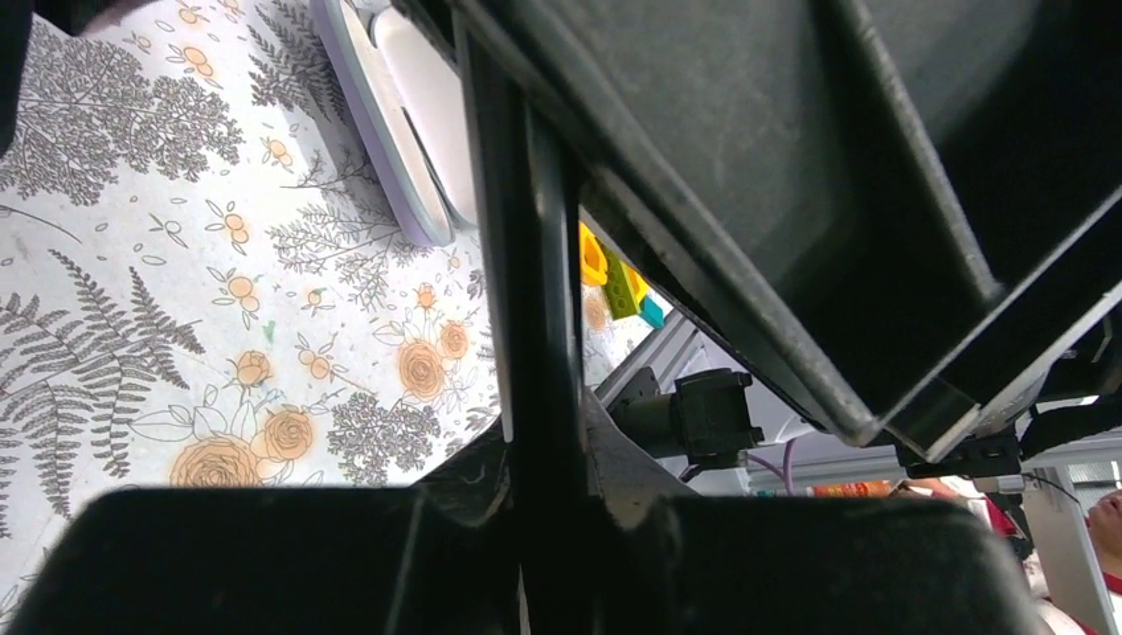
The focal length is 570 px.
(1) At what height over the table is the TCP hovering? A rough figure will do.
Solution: 208 mm
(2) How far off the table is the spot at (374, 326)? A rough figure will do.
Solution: 0 mm
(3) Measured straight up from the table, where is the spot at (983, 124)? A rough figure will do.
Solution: 305 mm
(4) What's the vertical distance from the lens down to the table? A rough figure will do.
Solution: 293 mm
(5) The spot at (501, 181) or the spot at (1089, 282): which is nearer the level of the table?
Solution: The spot at (501, 181)
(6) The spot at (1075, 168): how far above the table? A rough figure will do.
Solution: 313 mm
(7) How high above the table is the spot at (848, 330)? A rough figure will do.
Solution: 284 mm
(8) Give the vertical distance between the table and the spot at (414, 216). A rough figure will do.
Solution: 41 mm
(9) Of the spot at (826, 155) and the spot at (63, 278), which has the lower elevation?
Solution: The spot at (63, 278)
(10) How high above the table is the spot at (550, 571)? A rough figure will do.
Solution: 239 mm
